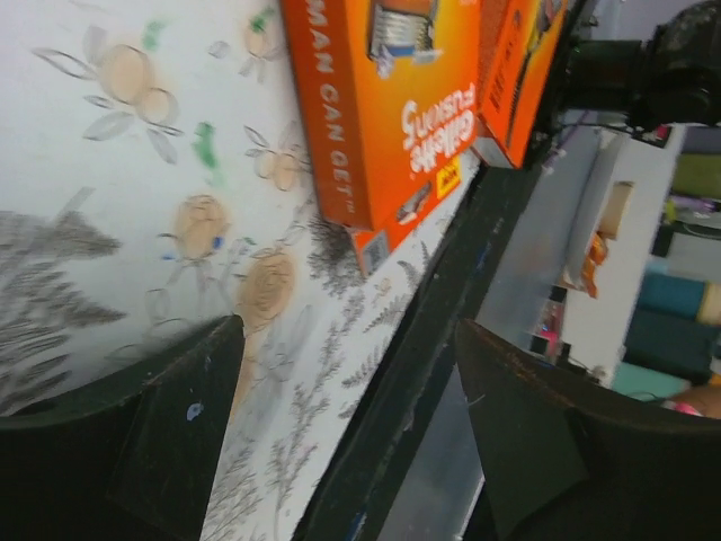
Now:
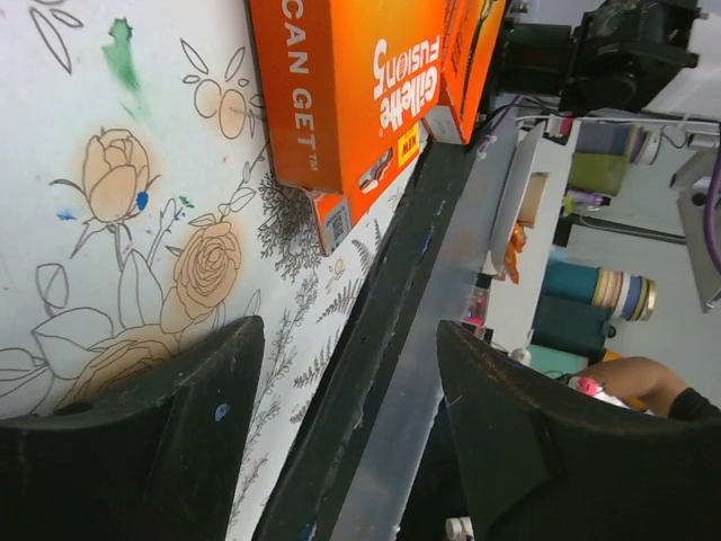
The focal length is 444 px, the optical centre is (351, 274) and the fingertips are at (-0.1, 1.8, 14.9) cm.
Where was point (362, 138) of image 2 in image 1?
[392, 183]
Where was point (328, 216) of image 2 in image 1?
[365, 246]
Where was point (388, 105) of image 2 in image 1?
[419, 152]
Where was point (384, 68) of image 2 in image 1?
[414, 123]
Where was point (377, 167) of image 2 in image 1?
[416, 200]
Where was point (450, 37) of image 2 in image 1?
[487, 81]
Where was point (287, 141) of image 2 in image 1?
[329, 189]
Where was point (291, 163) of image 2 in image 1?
[333, 206]
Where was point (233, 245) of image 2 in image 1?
[287, 270]
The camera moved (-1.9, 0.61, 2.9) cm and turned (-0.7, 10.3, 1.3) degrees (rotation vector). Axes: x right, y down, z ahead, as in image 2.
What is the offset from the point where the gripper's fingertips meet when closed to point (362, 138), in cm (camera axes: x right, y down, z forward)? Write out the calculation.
Same point in image 1: (392, 183)
Lens distortion: small
Without the rotation = (392, 183) rotated by (0.7, -10.3, -1.3) degrees = (310, 177)
Disparity in x = 310 - 362 = -52 px
Pixels from centre = 310 - 351 = -41 px
Depth = (focal length × move right - pixels from centre × move ahead) / disparity = (444 × (-1.9) - (-41) × 2.9) / (-52) = (-843.6 - (-118.9)) / (-52) = -724.7 / (-52) = 13.9 cm
Right of the camera = (x - centre x) × depth / focal length = (362 - 351) × 13.9 / 444 = 0.3 cm
Down from the camera = (y - centre y) × depth / focal length = (138 - 274) × 13.9 / 444 = -4.3 cm
Offset = (right, down, depth) - fingertips = (0.3, -4.3, 13.9) - (-0.1, 1.8, 14.9) = (0.4, -6.1, -1.0) cm
If I closed now, would that point be between the fingertips? no
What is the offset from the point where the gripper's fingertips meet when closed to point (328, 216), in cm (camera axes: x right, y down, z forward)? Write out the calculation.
Same point in image 1: (365, 246)
Lens distortion: small
Without the rotation = (365, 246) rotated by (0.7, -10.3, -1.3) degrees = (284, 241)
Disparity in x = 284 - 328 = -44 px
Pixels from centre = 284 - 351 = -67 px
Depth = (focal length × move right - pixels from centre × move ahead) / disparity = (444 × (-1.9) - (-67) × 2.9) / (-44) = (-843.6 - (-194.3)) / (-44) = -649.3 / (-44) = 14.8 cm
Right of the camera = (x - centre x) × depth / focal length = (328 - 351) × 14.8 / 444 = -0.8 cm
Down from the camera = (y - centre y) × depth / focal length = (216 - 274) × 14.8 / 444 = -1.9 cm
Offset = (right, down, depth) - fingertips = (-0.8, -1.9, 14.8) - (-0.1, 1.8, 14.9) = (-0.7, -3.7, -0.1) cm
If I closed now, would that point be between the fingertips? no
